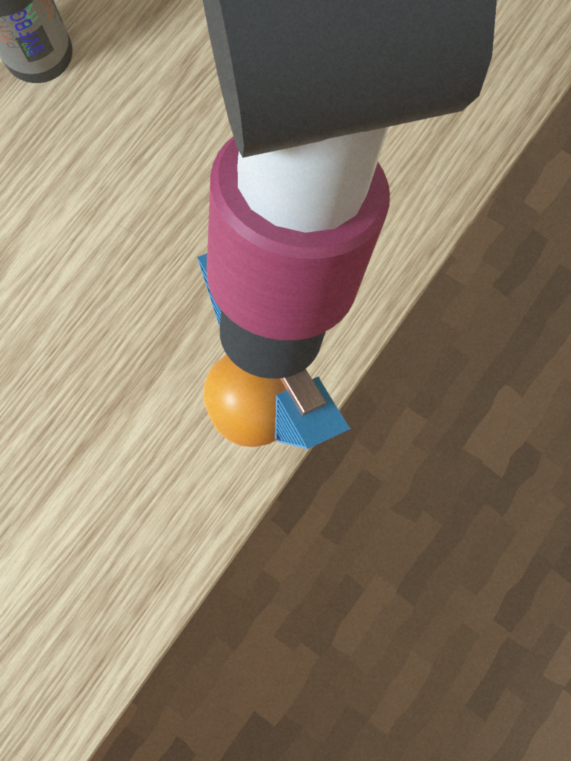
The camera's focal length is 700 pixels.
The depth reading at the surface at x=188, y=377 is 59 cm.
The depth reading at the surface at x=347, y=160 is 23 cm.
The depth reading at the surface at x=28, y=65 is 59 cm.
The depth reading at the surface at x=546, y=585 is 147 cm.
